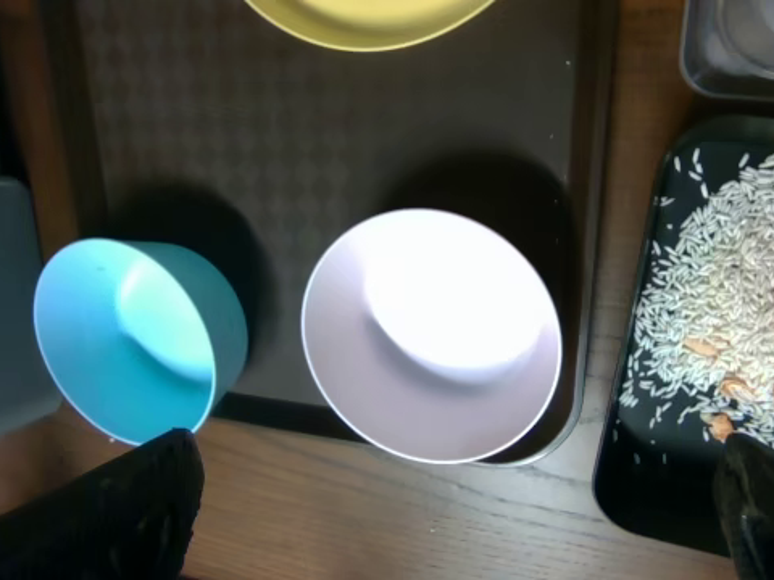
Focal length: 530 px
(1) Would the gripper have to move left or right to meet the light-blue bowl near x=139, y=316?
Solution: Left.
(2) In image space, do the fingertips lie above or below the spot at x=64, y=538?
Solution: Above.
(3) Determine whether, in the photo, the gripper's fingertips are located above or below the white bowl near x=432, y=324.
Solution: Below.
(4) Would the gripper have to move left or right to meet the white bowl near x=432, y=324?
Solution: Left.
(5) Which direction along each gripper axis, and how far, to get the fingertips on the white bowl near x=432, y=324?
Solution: Left 1.1 cm, then down 6.0 cm, then forward 16.9 cm.
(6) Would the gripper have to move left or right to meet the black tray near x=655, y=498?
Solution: Right.
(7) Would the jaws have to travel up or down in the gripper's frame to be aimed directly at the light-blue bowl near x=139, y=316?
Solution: Down.
